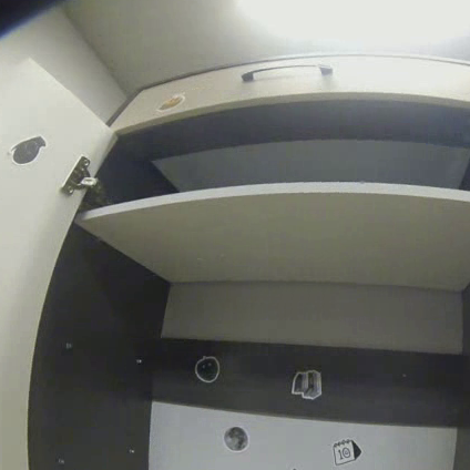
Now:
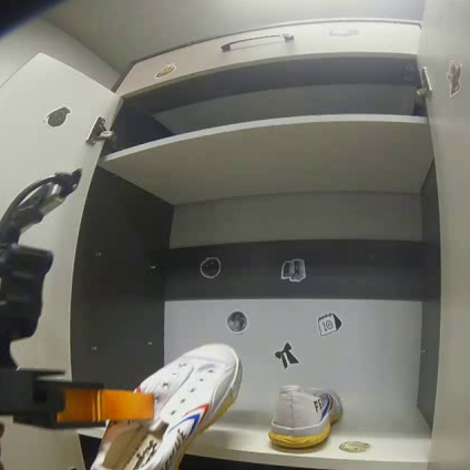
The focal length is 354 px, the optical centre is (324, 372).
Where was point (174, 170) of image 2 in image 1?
[172, 238]
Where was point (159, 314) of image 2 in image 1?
[143, 419]
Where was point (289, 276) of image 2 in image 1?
[302, 391]
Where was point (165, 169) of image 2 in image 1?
[161, 236]
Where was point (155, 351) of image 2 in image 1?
[138, 463]
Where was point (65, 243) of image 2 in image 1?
[24, 327]
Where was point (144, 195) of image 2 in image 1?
[133, 267]
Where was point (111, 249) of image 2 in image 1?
[85, 338]
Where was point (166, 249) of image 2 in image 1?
[156, 340]
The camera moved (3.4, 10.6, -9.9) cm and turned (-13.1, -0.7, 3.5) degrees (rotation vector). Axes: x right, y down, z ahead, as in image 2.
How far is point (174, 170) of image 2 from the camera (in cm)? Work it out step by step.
Same point in image 1: (172, 238)
Lens distortion: too large to triangulate
Depth by eye ~ 44.0 cm
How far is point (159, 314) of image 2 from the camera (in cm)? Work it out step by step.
Same point in image 1: (143, 419)
Lens distortion: too large to triangulate
Depth by eye ~ 61.5 cm
